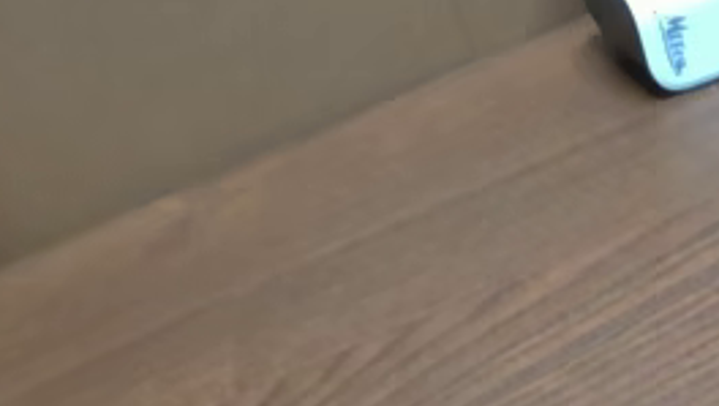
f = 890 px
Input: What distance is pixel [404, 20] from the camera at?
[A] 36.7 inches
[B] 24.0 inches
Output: [B] 24.0 inches
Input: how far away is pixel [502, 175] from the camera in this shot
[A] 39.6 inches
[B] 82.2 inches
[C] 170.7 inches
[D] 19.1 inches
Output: [D] 19.1 inches
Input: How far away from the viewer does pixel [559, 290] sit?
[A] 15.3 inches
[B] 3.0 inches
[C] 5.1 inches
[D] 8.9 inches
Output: [A] 15.3 inches
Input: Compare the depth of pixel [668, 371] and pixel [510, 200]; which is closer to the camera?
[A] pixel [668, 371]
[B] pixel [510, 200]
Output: [A] pixel [668, 371]
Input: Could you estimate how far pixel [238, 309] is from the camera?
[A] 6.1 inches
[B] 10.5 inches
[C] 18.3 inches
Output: [C] 18.3 inches
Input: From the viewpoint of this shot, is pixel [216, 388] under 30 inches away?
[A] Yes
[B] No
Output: [A] Yes
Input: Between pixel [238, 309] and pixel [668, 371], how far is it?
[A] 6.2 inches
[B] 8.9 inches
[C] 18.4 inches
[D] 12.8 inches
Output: [B] 8.9 inches
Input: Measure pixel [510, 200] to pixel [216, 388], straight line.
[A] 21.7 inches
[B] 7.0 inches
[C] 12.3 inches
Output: [B] 7.0 inches
